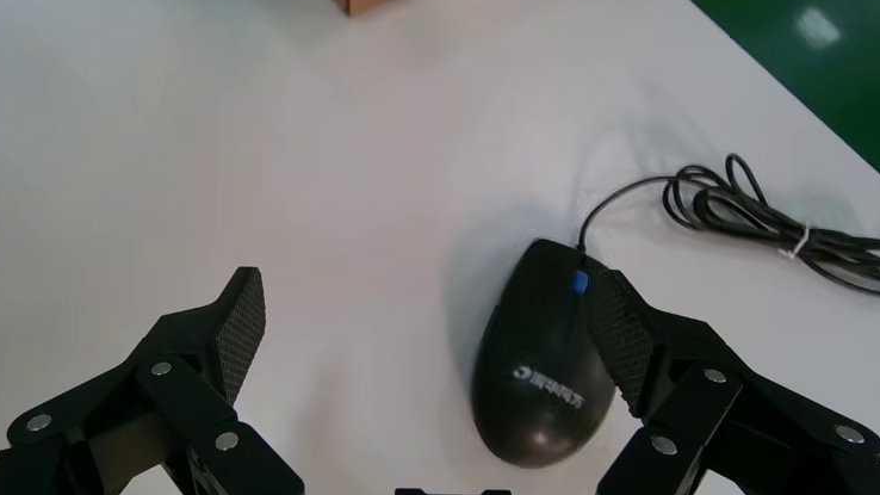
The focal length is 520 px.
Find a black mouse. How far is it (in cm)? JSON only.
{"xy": [541, 379], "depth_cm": 22.9}
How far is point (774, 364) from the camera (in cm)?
28.4
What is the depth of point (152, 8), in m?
0.313
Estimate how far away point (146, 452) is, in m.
0.097
